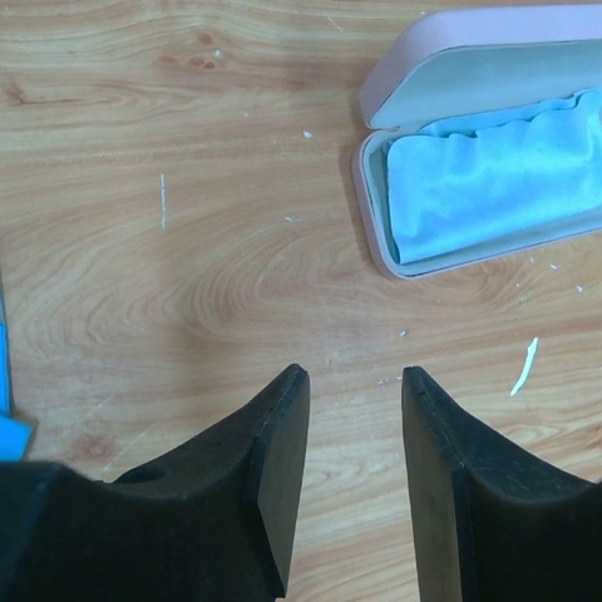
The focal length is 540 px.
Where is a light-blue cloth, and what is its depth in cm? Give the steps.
Position in the image: (499, 172)
Edges: (483, 114), (515, 231)
Size in pixels = √((515 − 483)² + (231 − 114)²) = 121 px
Actual size ≈ 5.9 cm
Depth = focal length × actual size ÷ size in pixels = 540 × 5.9 ÷ 121 = 26.3 cm
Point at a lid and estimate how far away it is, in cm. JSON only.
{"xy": [528, 72], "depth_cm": 22.8}
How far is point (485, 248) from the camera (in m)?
0.27
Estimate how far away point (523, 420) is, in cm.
28.5
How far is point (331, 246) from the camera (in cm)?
25.1
